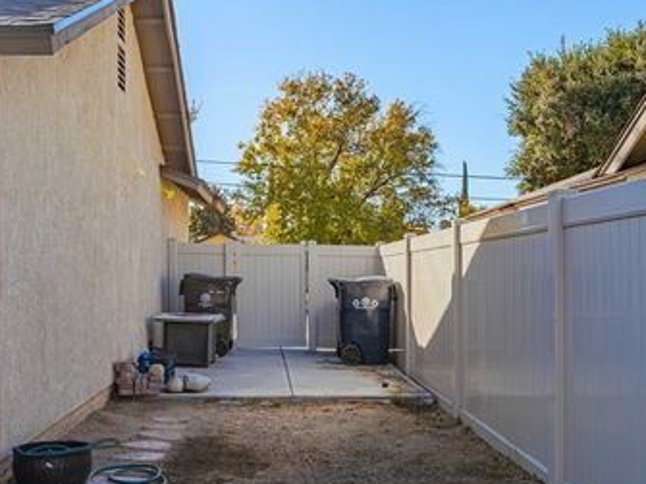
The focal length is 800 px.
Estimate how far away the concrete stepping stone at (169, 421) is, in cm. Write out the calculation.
Opposite edges: (151, 419), (187, 422)
True size: about 35.8 cm
Size in pixels = sqrt((187 - 151)^2 + (422 - 419)^2) = 36 px
Distance from the camera = focal length * true size / size in pixels = 800 * 35.8 / 36 = 795.6 cm
